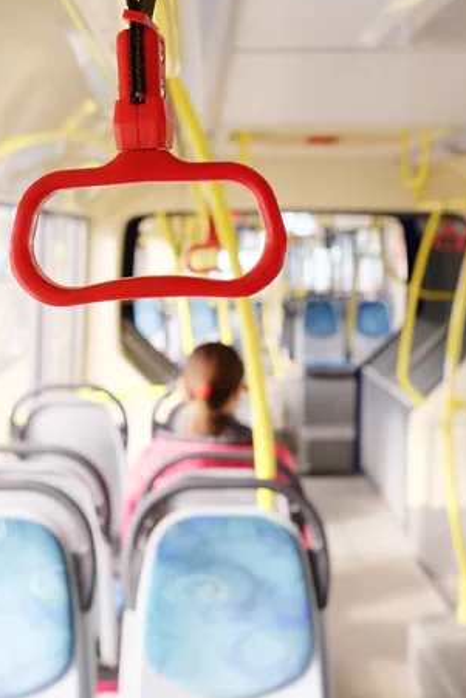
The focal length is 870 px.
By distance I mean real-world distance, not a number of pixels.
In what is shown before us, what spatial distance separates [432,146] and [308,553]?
3.52m

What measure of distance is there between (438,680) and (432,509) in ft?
6.22

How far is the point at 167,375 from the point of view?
602 centimetres

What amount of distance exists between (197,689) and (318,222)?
854cm

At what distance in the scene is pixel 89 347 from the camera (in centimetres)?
589

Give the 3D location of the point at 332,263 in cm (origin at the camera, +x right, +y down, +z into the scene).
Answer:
(118, -102, 1036)

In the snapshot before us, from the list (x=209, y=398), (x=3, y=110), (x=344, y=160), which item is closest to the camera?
(x=3, y=110)

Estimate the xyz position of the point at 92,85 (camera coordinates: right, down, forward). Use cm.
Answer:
(-53, -98, 320)

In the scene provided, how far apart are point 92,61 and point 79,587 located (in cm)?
163

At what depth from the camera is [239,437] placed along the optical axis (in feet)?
9.84

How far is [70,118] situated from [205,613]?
220cm

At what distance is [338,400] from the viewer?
7.38m

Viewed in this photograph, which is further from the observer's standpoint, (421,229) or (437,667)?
(421,229)

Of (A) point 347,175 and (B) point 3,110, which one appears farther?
(A) point 347,175

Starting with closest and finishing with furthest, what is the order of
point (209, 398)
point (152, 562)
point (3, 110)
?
point (152, 562) → point (3, 110) → point (209, 398)

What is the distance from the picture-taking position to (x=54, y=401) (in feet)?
13.1

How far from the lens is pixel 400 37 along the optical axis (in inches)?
97.0

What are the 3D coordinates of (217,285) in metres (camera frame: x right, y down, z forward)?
(-0.02, -0.06, 0.86)

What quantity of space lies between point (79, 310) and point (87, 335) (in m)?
0.18

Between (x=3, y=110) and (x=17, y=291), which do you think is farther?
(x=17, y=291)

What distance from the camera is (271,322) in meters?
10.1

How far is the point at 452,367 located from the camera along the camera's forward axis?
13.2 feet

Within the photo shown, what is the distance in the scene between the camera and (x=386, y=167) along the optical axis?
5.74m
